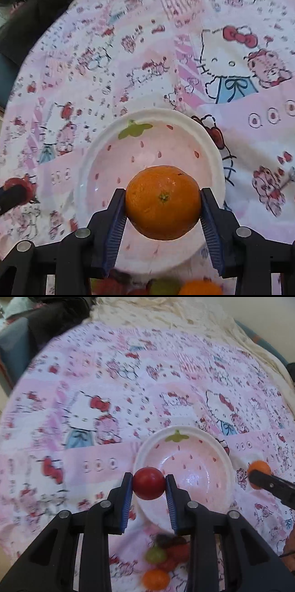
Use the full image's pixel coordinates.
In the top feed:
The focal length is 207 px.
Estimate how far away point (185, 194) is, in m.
0.103
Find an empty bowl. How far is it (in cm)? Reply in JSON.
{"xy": [214, 153], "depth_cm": 20.9}
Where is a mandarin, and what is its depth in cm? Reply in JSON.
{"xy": [163, 202], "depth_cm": 9.9}
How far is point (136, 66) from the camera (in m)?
0.329
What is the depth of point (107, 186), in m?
0.275
